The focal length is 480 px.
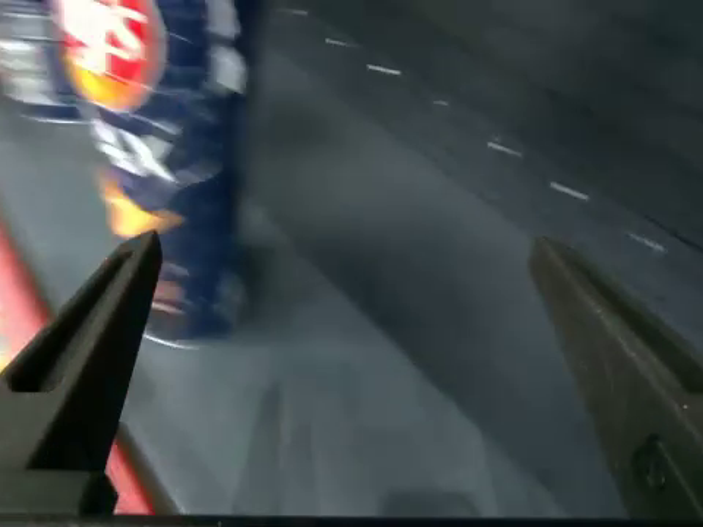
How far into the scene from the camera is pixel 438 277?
32.5 centimetres

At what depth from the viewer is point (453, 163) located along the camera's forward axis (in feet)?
1.258

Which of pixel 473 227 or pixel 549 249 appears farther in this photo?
pixel 473 227

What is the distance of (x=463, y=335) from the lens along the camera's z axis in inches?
11.78

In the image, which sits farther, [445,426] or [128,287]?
[445,426]

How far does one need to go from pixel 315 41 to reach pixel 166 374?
31.4 centimetres

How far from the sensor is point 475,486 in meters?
0.239

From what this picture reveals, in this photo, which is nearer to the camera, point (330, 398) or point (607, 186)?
point (330, 398)

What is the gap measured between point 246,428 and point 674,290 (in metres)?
0.295

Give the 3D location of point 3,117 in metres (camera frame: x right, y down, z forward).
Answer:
(-0.260, -0.109, 0.338)

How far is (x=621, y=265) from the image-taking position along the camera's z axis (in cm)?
35.0

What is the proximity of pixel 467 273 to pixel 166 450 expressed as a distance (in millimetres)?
217

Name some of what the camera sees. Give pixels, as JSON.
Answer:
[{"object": "free can", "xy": [164, 132]}]

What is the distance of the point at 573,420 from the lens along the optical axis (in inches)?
10.82

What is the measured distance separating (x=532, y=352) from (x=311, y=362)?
137 mm

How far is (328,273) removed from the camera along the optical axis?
1.020 ft

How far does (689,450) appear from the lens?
7.5 centimetres

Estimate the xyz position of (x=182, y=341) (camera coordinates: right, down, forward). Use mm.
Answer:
(-92, 43, 254)
